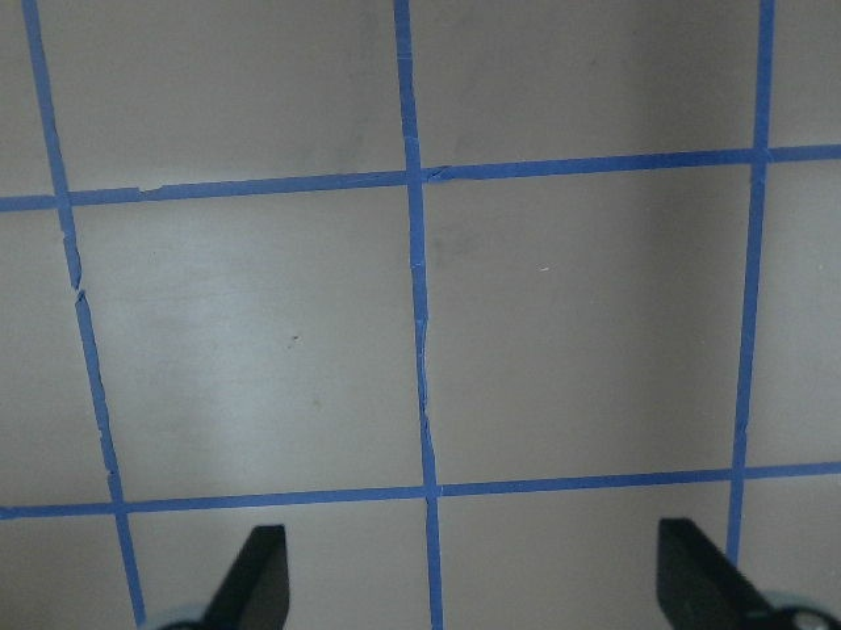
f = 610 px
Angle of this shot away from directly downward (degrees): 13°
